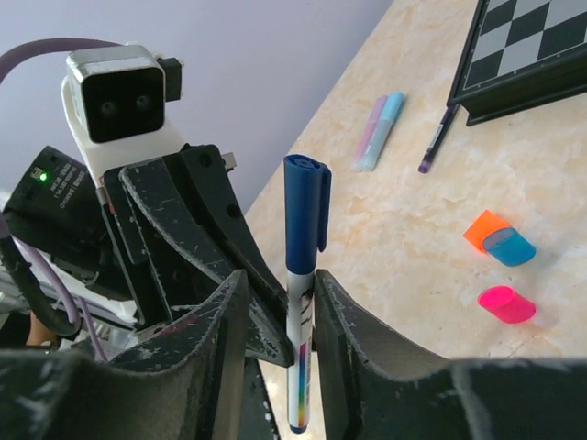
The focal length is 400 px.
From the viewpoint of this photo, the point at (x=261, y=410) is 47.1 centimetres away.
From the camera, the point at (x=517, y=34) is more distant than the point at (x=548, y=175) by 5.3 centimetres.
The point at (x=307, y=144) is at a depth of 74.5 centimetres.
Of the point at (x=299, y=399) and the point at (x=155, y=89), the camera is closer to the point at (x=299, y=399).
